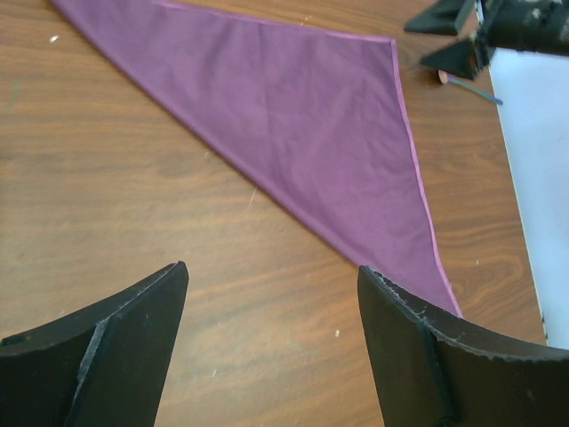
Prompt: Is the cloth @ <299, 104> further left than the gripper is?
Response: No

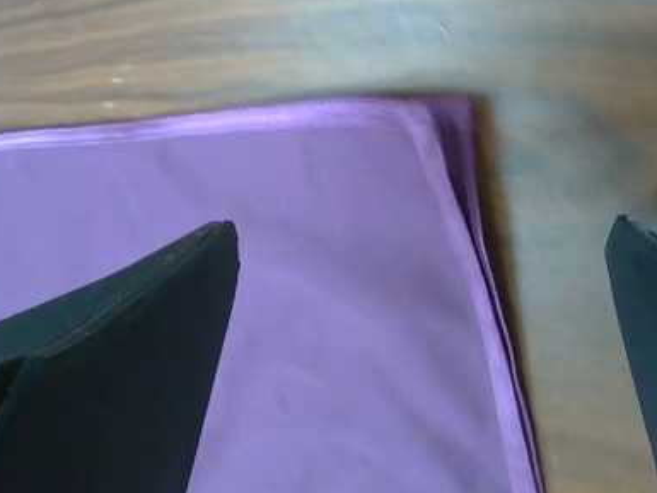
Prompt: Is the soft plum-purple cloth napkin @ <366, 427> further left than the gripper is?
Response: Yes

